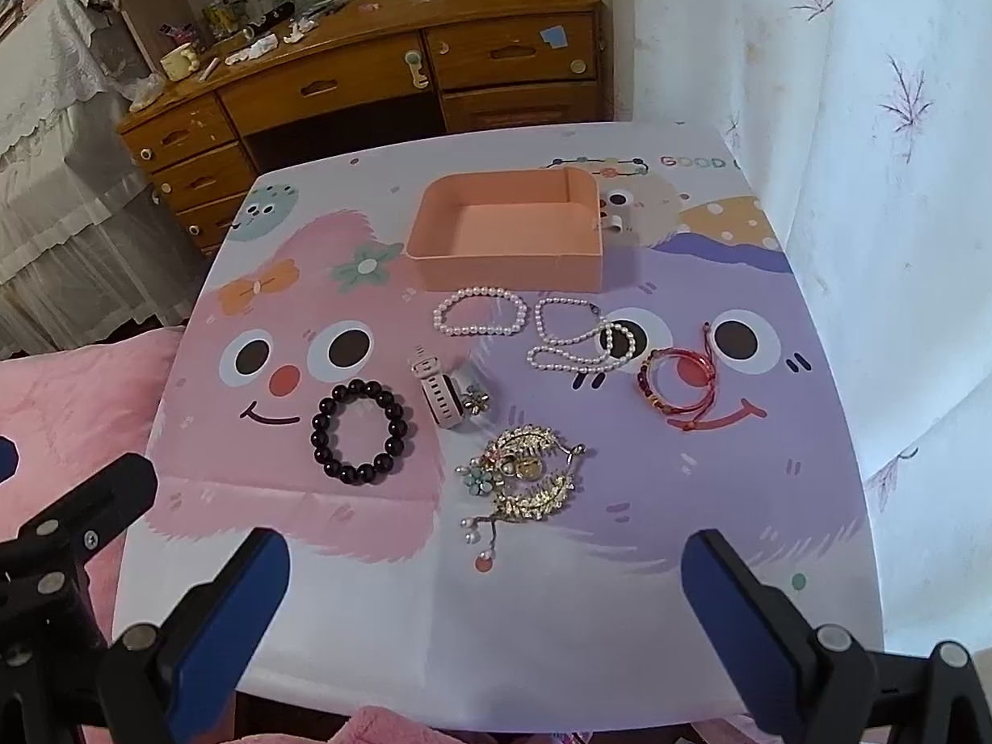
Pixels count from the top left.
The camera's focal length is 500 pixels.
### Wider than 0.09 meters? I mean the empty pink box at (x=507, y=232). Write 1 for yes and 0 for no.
1

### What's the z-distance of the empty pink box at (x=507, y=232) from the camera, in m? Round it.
around 0.49 meters

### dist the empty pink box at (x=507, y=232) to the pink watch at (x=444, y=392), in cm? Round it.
around 19 centimeters

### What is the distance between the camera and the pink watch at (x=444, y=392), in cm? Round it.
around 40 centimeters

